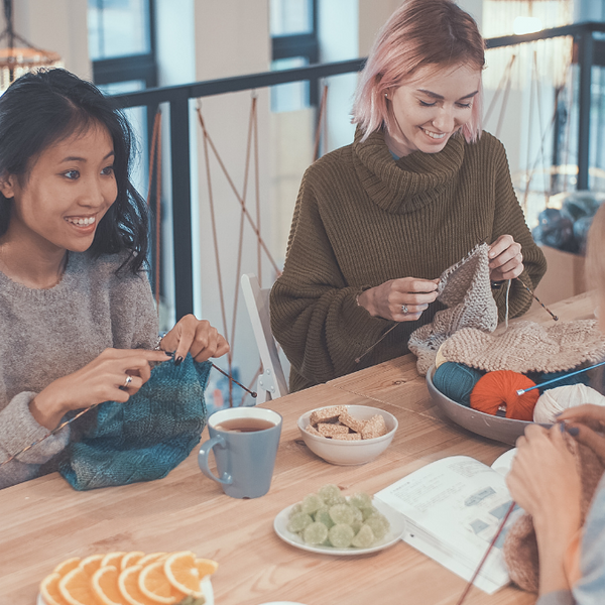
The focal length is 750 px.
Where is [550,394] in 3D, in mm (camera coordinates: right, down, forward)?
(324, 121, 987)

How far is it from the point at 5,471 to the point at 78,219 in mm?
382

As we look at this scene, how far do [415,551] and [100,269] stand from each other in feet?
2.41

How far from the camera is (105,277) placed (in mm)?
1277

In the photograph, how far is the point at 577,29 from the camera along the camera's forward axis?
2.76 m

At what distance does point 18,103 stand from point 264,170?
3240mm

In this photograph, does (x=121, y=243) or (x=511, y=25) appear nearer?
(x=121, y=243)

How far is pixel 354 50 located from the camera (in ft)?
15.0

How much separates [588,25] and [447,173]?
5.28 ft

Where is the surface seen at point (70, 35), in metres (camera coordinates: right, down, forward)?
(-1.05, -1.20, 3.39)

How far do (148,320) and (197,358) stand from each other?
0.89 ft

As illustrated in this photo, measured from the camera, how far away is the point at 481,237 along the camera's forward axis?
1621 mm

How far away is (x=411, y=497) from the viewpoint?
874 millimetres

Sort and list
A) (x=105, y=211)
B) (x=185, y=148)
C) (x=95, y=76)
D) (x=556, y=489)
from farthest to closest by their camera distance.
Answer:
(x=95, y=76), (x=185, y=148), (x=105, y=211), (x=556, y=489)

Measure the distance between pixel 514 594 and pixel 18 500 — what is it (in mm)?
572

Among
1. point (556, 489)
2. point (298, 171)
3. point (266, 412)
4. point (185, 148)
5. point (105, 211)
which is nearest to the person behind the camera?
point (556, 489)

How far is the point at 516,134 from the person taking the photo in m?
5.25

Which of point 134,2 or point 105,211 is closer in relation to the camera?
point 105,211

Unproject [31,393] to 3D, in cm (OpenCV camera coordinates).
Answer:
(-36, 12, 100)

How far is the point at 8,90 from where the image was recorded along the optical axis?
112 cm

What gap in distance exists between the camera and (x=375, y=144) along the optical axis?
1.57 meters

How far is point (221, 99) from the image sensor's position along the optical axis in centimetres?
399

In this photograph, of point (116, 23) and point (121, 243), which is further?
point (116, 23)
